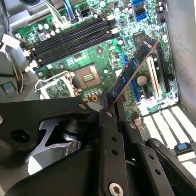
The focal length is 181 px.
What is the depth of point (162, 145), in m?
0.116
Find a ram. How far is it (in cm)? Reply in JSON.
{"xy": [132, 69], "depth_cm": 15.0}
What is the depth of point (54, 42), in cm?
30.3
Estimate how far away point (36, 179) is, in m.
0.060
